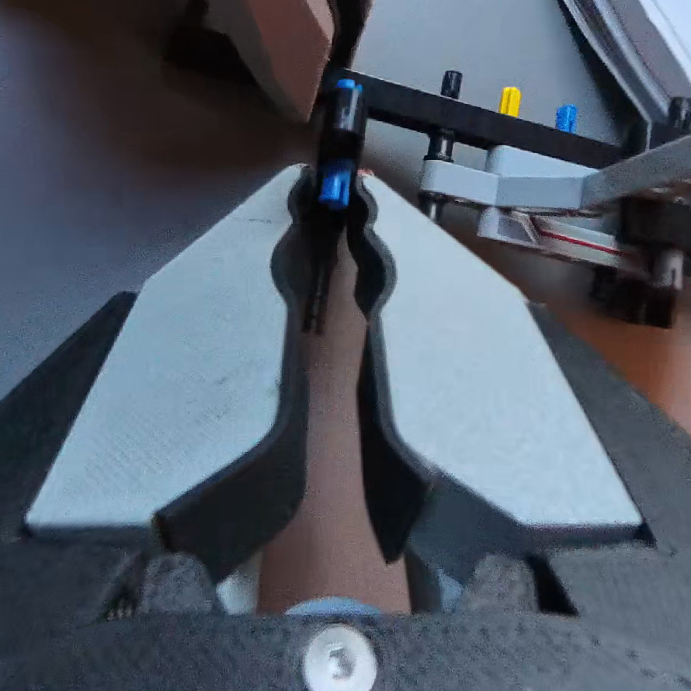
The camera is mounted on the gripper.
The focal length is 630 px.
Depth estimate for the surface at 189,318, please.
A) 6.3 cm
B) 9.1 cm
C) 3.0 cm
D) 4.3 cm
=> B
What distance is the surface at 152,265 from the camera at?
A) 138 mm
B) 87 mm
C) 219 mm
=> A
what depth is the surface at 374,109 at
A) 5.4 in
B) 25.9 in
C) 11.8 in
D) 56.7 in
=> A
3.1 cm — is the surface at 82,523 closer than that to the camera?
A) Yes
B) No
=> B
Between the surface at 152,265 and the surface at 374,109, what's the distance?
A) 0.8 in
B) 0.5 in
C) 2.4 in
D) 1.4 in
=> C
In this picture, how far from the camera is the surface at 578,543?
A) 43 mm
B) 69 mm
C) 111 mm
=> B
